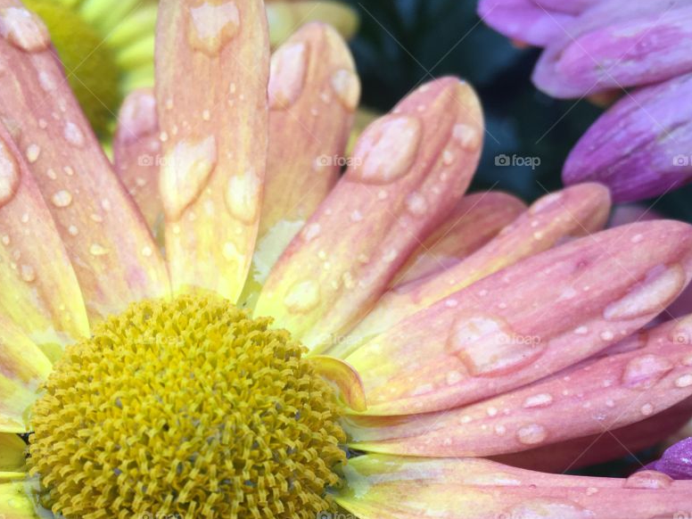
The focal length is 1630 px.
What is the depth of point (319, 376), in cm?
11.3
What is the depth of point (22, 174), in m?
0.110
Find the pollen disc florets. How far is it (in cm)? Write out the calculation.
Location: (186, 443)
Edges: (33, 420), (339, 464)
Apparent size = √((339 - 33)² + (464 - 420)²) = 309 px
Physical size ≈ 2.0 cm
Distance = focal length × physical size / apparent size = 1630 × 2.0 / 309 = 10.6 cm
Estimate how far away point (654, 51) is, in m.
0.122
